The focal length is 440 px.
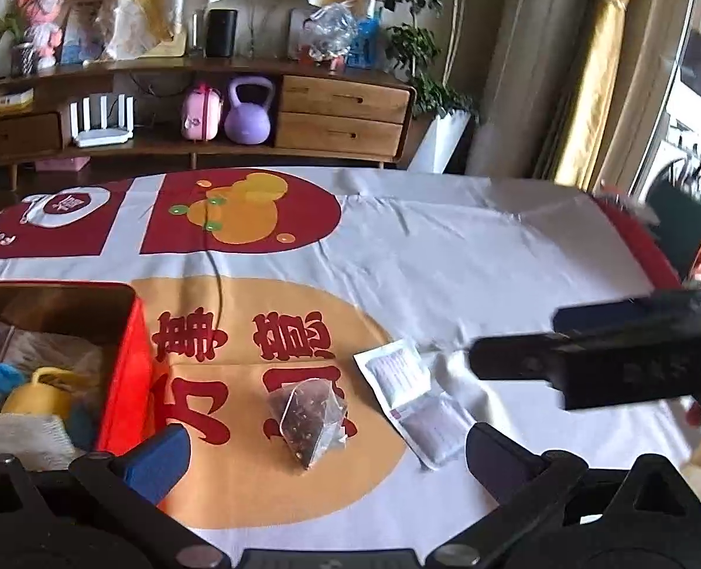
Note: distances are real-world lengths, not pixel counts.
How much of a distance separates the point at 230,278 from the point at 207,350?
0.306 ft

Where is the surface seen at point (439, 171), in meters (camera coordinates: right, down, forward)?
(0.400, -0.510, 1.907)

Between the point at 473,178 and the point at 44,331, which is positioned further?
the point at 473,178

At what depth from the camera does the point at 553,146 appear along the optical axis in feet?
5.485

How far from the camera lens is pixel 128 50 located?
142.0 cm

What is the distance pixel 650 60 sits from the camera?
1332 mm

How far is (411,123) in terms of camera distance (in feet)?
5.630

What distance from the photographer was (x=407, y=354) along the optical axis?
1.025 feet

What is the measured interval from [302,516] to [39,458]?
136 mm

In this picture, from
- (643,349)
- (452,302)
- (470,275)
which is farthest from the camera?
(470,275)

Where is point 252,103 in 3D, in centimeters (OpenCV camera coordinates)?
(-36.8, -70.3, 156.0)

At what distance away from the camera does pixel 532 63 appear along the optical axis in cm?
156.1

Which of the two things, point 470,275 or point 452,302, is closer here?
point 452,302

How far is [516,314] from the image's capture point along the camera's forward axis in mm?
405

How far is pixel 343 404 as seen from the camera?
0.892ft

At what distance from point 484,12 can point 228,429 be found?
1994mm

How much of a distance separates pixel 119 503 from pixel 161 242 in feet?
1.216

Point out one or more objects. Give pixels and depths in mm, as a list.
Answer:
- red tin box [125, 372]: 197 mm
- white paper packet [409, 394]: 291 mm
